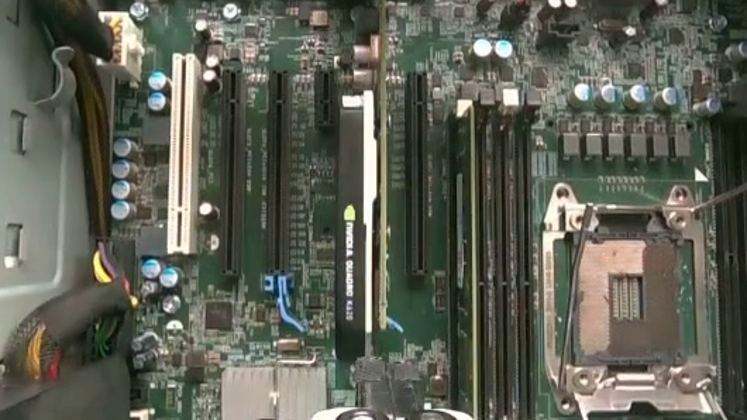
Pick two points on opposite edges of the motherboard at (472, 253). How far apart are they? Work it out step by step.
Actual size ≈ 26.3 cm
Edge pixels: (137, 258), (721, 250)
Size in pixels = √((721 − 137)² + (258 − 250)²) = 584 px
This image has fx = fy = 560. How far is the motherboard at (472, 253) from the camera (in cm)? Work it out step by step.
Depth = focal length × actual size / size in pixels = 560 × 26.3 / 584 = 25.2 cm
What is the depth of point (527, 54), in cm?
25.7
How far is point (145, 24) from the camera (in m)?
0.25
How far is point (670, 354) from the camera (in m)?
0.25
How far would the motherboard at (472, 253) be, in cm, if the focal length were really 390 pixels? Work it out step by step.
Depth = focal length × actual size / size in pixels = 390 × 26.3 / 584 = 17.6 cm
